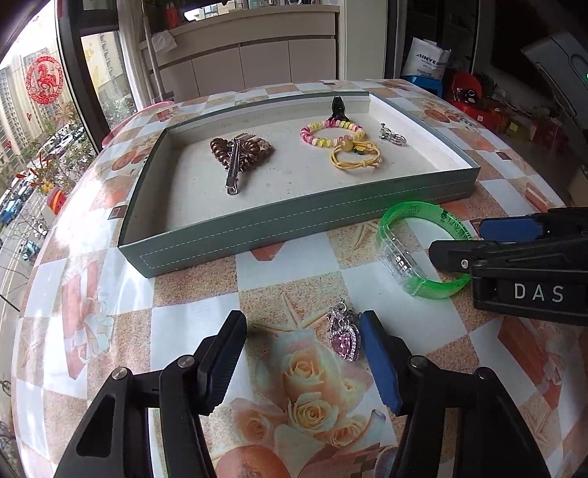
The image puts the shallow grey-green tray seen at column 299, row 216 at a depth of 14.6cm.
For the pink heart stone seen at column 344, row 338 versus the round table seen at column 190, row 302, the deeper object is the round table.
The distance from the camera to pixel column 377, row 421 is 8.6cm.
When pixel column 111, row 212 and pixel column 113, row 266 are compared by distance to the camera, the closer is pixel column 113, row 266.
Pixel column 404, row 218 is at a depth of 16.8cm.
